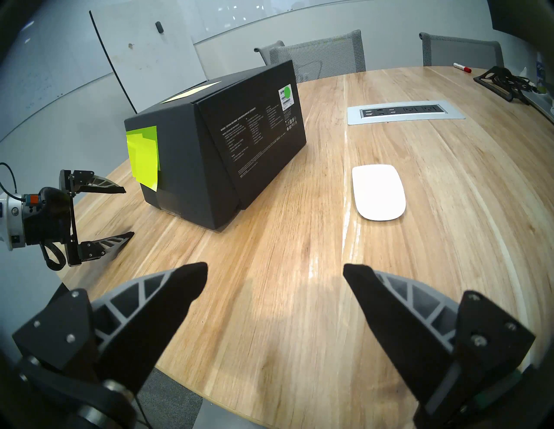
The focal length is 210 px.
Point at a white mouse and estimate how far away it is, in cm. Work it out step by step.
Pixel: (379, 197)
Endpoints: (354, 195), (403, 189)
Span in pixels = √((403 - 354)² + (195 - 189)²) = 49 px
Real span ≈ 6.0 cm
Depth = focal length × real span / span in pixels = 210 × 6.0 / 49 = 25.7 cm
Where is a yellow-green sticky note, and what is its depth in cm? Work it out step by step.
Pixel: (141, 140)
Endpoints: (140, 128), (147, 186)
Span in pixels = √((147 - 140)² + (186 - 128)²) = 58 px
Real span ≈ 9.0 cm
Depth = focal length × real span / span in pixels = 210 × 9.0 / 58 = 32.6 cm
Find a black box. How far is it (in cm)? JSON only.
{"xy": [227, 137], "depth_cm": 25.4}
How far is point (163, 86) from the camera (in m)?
2.000
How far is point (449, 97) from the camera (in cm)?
44.8
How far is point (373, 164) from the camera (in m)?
0.312
